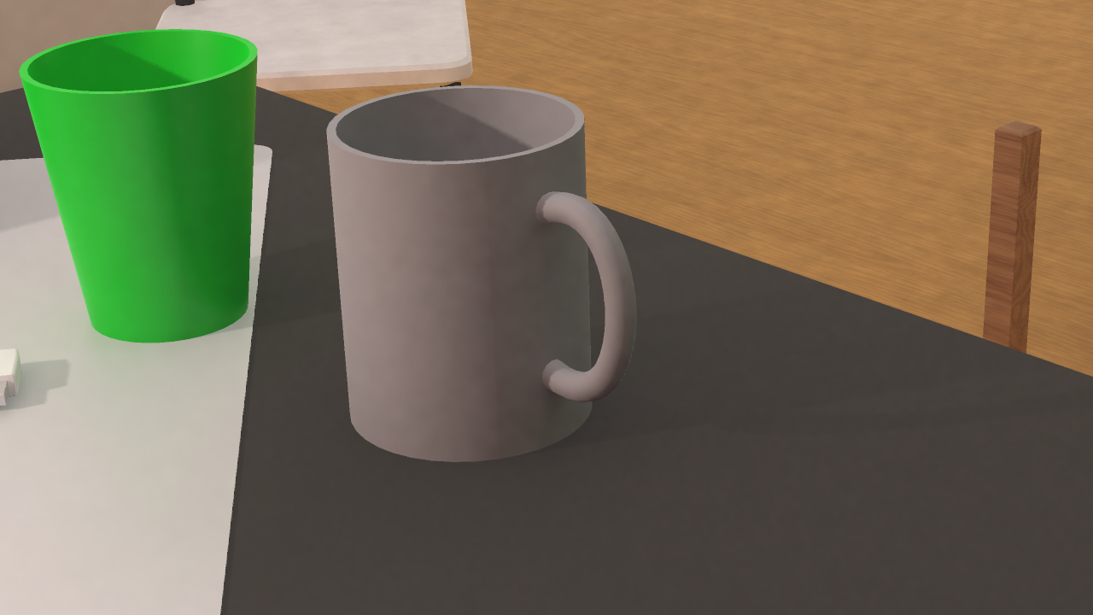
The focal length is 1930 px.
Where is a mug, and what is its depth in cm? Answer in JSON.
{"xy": [472, 272], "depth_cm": 61.5}
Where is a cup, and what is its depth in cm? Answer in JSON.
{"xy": [152, 174], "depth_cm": 70.3}
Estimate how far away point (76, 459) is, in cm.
65.1
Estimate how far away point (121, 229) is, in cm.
71.4
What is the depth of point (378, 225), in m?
0.616
